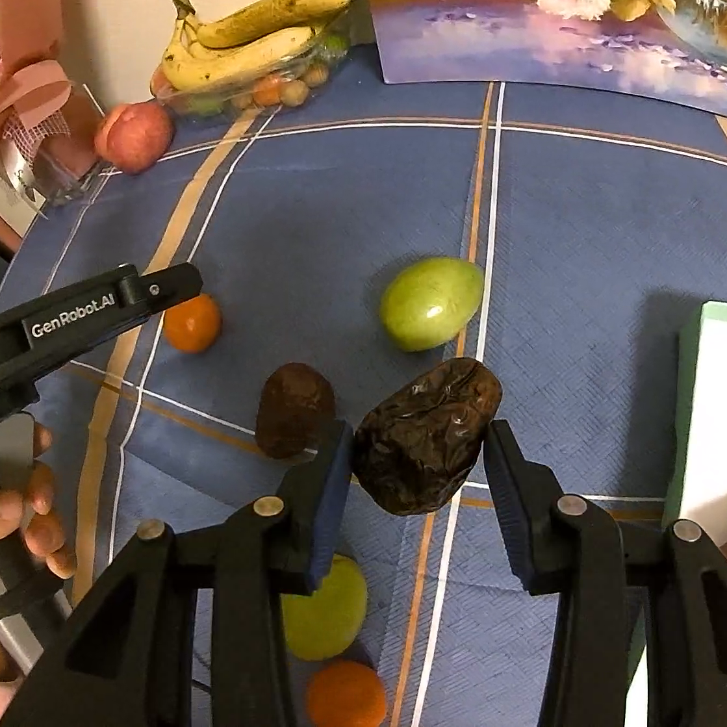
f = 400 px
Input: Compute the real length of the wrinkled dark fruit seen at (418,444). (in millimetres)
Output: roughly 53 millimetres
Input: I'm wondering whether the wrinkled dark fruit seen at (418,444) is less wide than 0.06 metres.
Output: yes
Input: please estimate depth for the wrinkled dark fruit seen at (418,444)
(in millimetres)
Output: roughly 105 millimetres
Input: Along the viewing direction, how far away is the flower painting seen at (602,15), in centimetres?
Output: roughly 20.3 centimetres
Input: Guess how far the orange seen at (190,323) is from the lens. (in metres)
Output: roughly 0.194 metres
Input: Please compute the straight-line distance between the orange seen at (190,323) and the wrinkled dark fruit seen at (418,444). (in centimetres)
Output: roughly 15.6 centimetres
